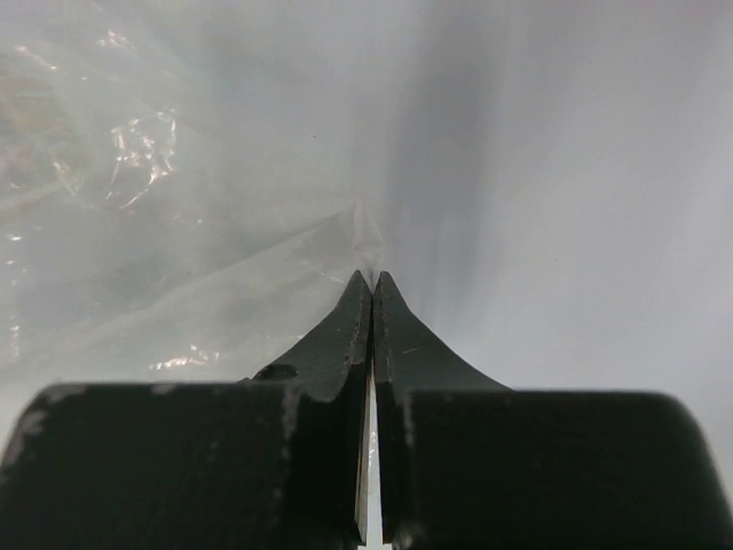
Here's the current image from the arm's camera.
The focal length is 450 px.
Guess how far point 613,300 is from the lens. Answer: roughly 6.6 inches
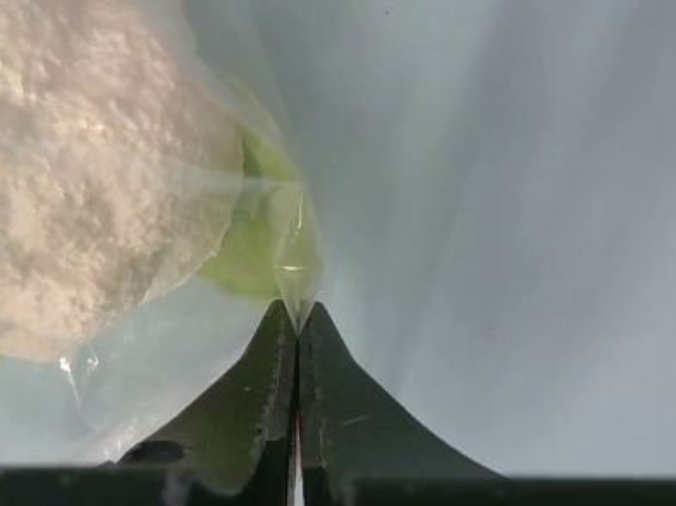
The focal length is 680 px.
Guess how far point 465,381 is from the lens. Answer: roughly 7.5 inches
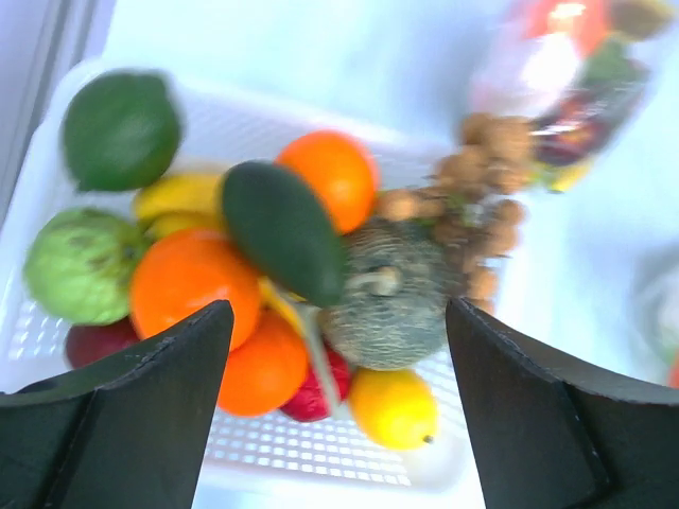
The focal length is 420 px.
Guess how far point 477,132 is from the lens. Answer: roughly 9.9 inches
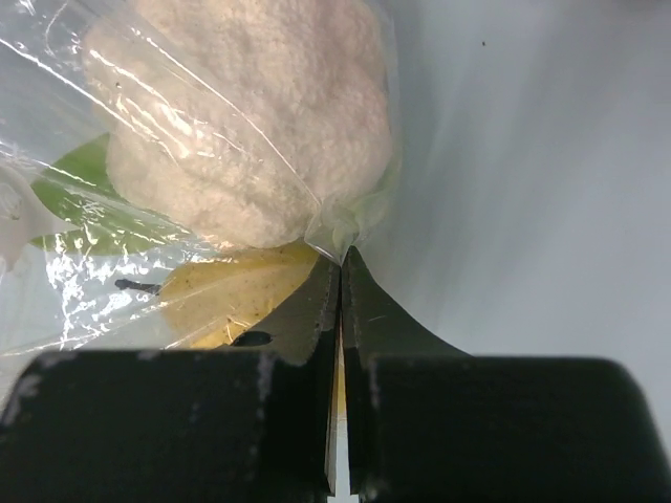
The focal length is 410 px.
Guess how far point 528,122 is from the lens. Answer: roughly 7.0 inches
